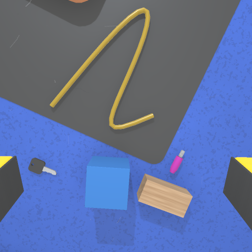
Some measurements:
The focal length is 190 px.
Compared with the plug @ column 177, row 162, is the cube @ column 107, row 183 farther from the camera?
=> Nope.
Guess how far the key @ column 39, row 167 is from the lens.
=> 271 millimetres.
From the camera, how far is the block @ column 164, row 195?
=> 256 millimetres.
